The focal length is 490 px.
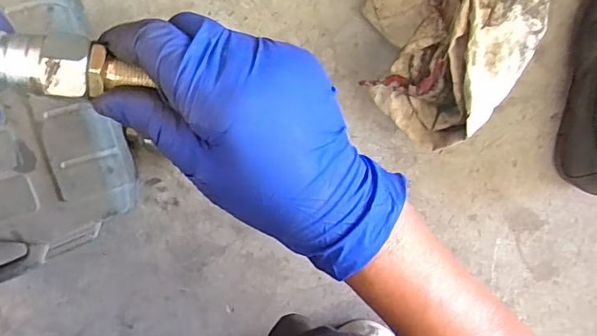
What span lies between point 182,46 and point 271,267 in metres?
0.359

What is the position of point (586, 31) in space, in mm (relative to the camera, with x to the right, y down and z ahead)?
(291, -138, 478)

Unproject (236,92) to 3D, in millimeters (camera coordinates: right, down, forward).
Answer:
(-25, -31, 201)

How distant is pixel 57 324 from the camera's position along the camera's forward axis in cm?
52.3

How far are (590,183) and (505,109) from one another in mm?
112

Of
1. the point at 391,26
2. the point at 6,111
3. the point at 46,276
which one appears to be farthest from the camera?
the point at 46,276

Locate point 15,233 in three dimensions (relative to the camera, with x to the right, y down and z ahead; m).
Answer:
(-0.249, 0.058, 0.445)

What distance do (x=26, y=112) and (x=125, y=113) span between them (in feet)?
0.847

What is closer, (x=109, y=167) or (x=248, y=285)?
(x=109, y=167)

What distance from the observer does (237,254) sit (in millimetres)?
522

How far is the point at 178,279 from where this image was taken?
0.521m

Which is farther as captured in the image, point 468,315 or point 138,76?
point 468,315

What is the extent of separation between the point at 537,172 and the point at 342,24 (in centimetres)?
26.4

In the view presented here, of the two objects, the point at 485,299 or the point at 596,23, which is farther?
the point at 596,23

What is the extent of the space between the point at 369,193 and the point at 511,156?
0.343m

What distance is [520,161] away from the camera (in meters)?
0.516

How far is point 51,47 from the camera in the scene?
8.40 inches

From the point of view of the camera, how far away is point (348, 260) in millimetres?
232

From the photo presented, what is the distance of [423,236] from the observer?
10.01 inches

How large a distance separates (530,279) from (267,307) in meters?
0.293

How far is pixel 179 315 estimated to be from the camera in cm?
52.5

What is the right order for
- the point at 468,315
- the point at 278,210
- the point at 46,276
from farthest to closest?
the point at 46,276, the point at 468,315, the point at 278,210

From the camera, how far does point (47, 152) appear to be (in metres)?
0.430
